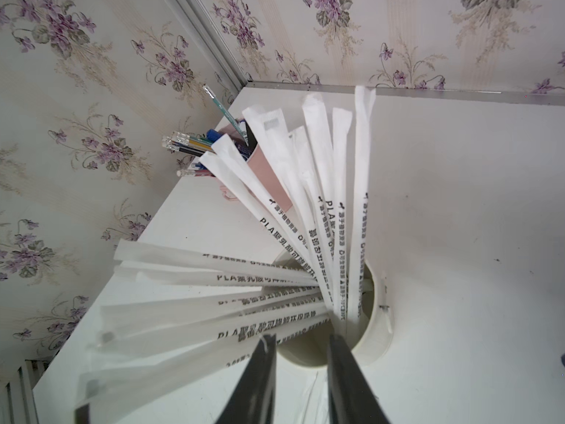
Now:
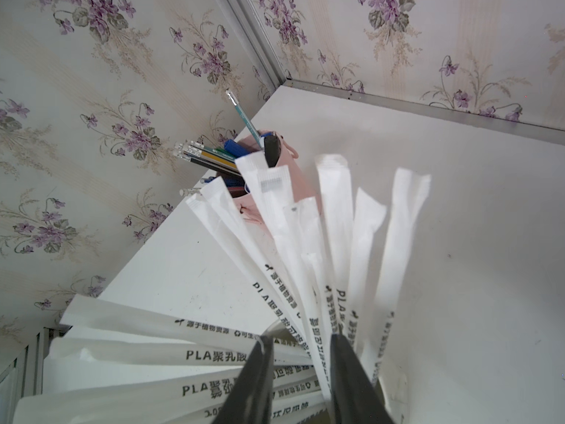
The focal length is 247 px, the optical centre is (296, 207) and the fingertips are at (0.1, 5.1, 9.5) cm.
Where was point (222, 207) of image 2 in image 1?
[231, 158]
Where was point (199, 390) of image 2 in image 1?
[231, 301]
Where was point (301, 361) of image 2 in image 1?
[305, 282]
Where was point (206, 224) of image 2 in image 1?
[218, 176]
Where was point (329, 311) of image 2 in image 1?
[323, 219]
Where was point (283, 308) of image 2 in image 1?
[286, 235]
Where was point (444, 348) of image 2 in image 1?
[412, 262]
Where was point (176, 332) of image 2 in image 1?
[205, 263]
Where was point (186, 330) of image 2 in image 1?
[213, 261]
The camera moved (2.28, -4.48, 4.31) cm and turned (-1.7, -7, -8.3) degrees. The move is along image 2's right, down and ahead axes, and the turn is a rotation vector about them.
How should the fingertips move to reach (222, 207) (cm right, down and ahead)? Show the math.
Match in image 1: (231, 158)
Lens distortion: small
Without the rotation = (231, 158) rotated by (1.7, 7, 8.3) degrees = (270, 145)
Parallax in y = 145 − 207 = -62 px
Pixels from centre = 145 − 207 = -62 px
Depth = (focal length × move down − pixels from centre × move ahead) ÷ parallax = (247 × (-4.48) − (-62) × 4.31) ÷ (-62) = (-1106.56 − (-267.22)) ÷ (-62) = -839.34 ÷ (-62) = 13.5 cm
Right of the camera = (x − centre x) × depth ÷ focal length = (222 − 296) × 13.5 ÷ 247 = -4.0 cm
Down from the camera = (y − centre y) × depth ÷ focal length = (207 − 207) × 13.5 ÷ 247 = 0.0 cm
Offset = (right, down, depth) − fingertips = (-4.0, 0.0, 13.5) − (0.1, 5.1, 9.5) = (-4.1, -5.1, 4.0) cm
Between the fingers? no
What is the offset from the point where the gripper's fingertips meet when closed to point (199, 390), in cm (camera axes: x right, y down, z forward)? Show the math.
Match in image 1: (231, 301)
Lens distortion: small
Without the rotation = (231, 301) rotated by (1.7, 7, 8.3) degrees = (251, 283)
Parallax in y = 283 − 390 = -107 px
Pixels from centre = 283 − 207 = 76 px
Depth = (focal length × move down − pixels from centre × move ahead) ÷ parallax = (247 × (-4.48) − 76 × 4.31) ÷ (-107) = (-1106.56 − 327.56) ÷ (-107) = -1434.12 ÷ (-107) = 13.4 cm
Right of the camera ≈ -5.3 cm
Down from the camera ≈ 9.3 cm
Offset = (right, down, depth) − fingertips = (-5.3, 9.3, 13.4) − (0.1, 5.1, 9.5) = (-5.4, 4.2, 3.9) cm
Between the fingers? no
